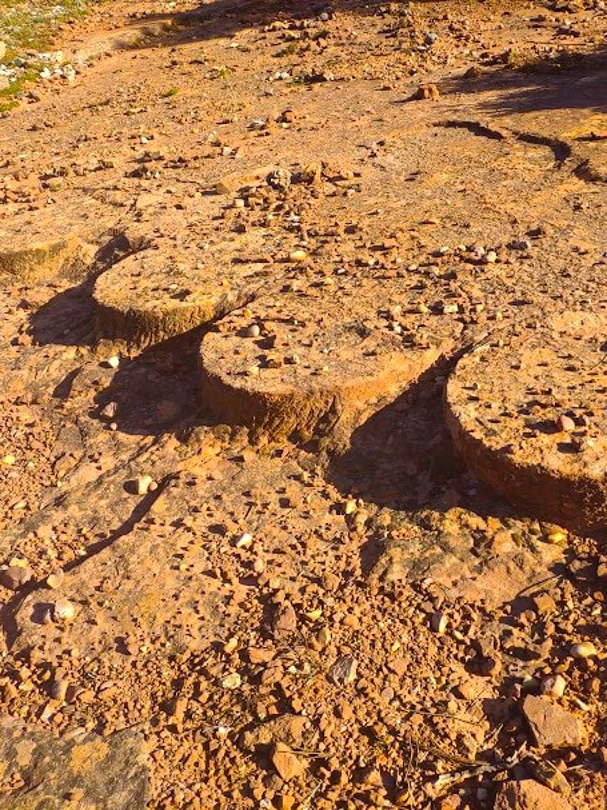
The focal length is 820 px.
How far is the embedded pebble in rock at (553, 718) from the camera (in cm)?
189.9
